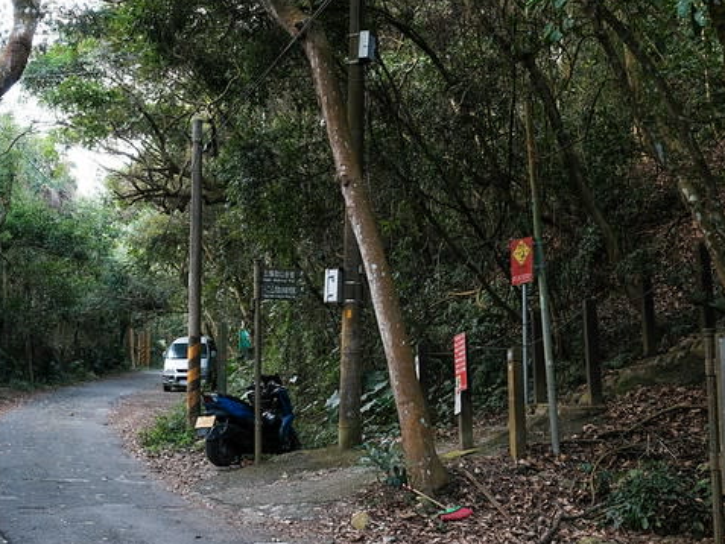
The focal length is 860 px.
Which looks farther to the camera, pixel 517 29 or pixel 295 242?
pixel 295 242

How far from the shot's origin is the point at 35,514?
31.7ft

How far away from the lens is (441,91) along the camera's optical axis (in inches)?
536

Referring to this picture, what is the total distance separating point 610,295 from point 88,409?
17.3 m

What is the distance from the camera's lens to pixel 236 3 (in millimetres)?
13706

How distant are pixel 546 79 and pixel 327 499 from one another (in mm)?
6785

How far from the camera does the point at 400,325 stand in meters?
9.78

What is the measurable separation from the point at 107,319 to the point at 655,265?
3206cm

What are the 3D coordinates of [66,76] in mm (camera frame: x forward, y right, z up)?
(20981, -7446, 4918)

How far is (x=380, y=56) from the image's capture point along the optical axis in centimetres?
1395

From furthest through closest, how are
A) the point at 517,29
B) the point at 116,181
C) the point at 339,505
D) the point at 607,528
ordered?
the point at 116,181, the point at 517,29, the point at 339,505, the point at 607,528

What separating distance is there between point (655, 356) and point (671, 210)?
10.8 ft

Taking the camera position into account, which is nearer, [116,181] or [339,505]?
[339,505]

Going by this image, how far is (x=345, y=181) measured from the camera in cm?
1023

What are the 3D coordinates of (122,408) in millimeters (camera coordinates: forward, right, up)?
(26688, -7681, -4355)

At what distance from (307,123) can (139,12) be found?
3.47m

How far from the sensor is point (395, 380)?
31.6ft

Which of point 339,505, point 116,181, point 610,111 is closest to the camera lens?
point 339,505

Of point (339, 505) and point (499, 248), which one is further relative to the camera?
point (499, 248)

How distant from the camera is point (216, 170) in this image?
16390 mm

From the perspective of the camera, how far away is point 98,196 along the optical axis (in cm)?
3849

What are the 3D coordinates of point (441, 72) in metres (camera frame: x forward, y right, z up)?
(13.38, 1.19, 3.07)

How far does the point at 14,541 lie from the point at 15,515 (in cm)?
145
